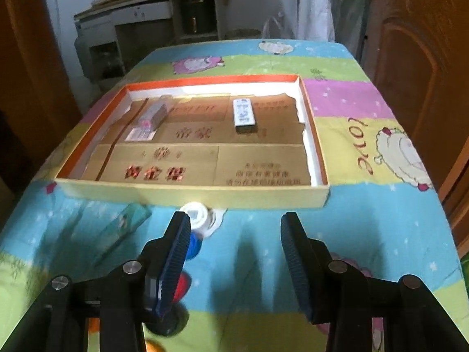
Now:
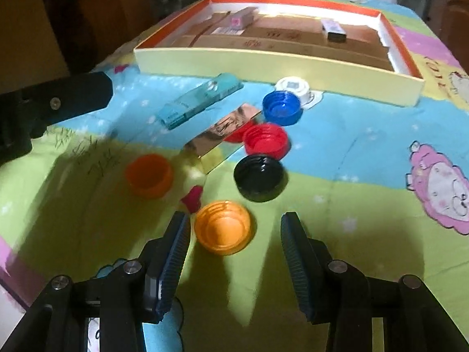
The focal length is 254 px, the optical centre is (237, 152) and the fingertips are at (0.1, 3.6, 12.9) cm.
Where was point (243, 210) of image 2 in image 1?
[154, 346]
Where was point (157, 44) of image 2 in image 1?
[73, 168]
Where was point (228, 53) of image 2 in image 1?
[131, 189]
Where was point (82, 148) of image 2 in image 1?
[33, 280]
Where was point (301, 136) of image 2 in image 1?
[200, 270]
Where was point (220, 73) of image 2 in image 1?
[130, 203]
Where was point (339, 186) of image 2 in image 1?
[232, 320]
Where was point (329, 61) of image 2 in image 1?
[225, 189]
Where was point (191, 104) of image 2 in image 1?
[107, 243]
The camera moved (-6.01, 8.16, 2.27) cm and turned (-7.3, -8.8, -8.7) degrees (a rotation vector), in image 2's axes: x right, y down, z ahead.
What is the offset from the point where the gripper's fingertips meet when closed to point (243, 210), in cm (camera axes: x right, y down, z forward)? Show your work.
Match in image 1: (154, 346)
Lens distortion: too large to triangulate
Depth: about 13.8 cm
Right of the camera = (x - centre x) * depth / focal length = (243 - 237) * 13.8 / 254 = 0.3 cm
Down from the camera = (y - centre y) * depth / focal length = (210 - 152) * 13.8 / 254 = 3.2 cm
From the fingertips = (right, down, depth) - fingertips = (0.3, 3.2, 13.8) - (0.1, 3.6, 12.9) = (0.2, -0.4, 0.9) cm
Would closing now pinch that exact spot? maybe
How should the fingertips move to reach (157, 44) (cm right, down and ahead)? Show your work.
Match in image 1: (73, 168)
Lens distortion: too large to triangulate
Depth: about 28.5 cm
Right of the camera: about -10.0 cm
Down from the camera: about -13.5 cm
From the fingertips = (right, down, depth) - fingertips = (-10.0, -13.5, 28.5) - (0.1, 3.6, 12.9) = (-10.1, -17.1, 15.6) cm
Would closing now pinch that exact spot? no
